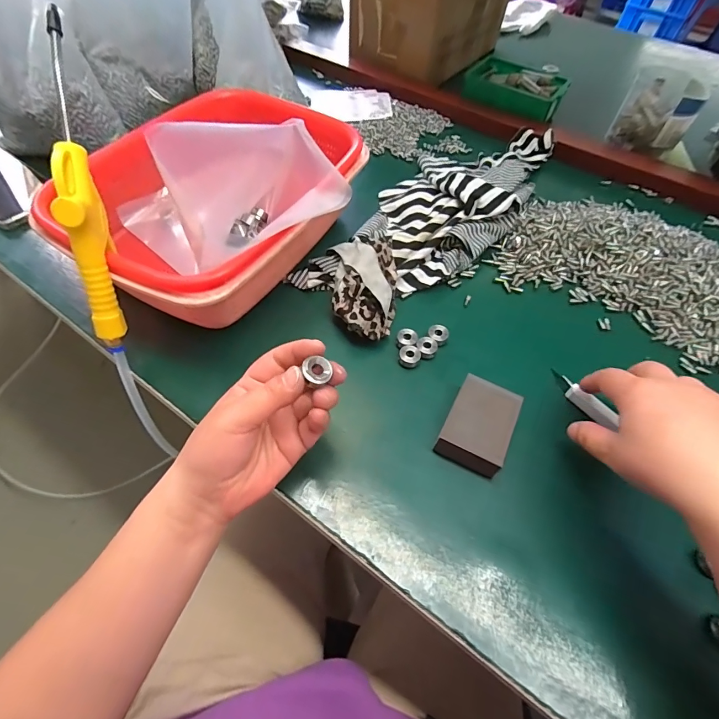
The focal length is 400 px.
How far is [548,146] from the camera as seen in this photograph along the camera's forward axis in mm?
550

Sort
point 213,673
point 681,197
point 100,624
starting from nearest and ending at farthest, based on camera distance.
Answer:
point 100,624 → point 213,673 → point 681,197

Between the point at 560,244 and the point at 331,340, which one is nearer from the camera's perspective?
the point at 331,340

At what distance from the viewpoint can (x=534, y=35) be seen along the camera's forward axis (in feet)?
2.995

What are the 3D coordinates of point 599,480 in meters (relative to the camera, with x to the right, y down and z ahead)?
(0.187, 0.095, 0.313)

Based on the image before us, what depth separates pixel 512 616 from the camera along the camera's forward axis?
10.44 inches

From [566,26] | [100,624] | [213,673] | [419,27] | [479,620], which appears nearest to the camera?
[100,624]

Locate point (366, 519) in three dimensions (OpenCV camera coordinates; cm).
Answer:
(0.5, 11.7, 29.2)

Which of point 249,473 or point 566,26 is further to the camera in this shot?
point 566,26

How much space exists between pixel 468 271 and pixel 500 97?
1.258ft

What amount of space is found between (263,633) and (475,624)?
0.250m

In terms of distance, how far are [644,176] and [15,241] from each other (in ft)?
2.549

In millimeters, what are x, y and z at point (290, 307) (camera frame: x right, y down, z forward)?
(-69, -52, 404)

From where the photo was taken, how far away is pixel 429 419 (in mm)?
345

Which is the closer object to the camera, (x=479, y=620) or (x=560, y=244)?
(x=479, y=620)

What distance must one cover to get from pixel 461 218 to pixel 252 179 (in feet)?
0.741

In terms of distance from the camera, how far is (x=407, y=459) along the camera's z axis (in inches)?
12.88

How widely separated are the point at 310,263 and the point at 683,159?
59.9 centimetres

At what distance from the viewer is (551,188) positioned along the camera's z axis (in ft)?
1.942

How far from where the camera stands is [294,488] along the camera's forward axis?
299mm

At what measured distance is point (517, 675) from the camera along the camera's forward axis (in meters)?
0.249

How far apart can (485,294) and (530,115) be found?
0.399m

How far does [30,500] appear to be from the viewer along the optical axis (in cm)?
139.7
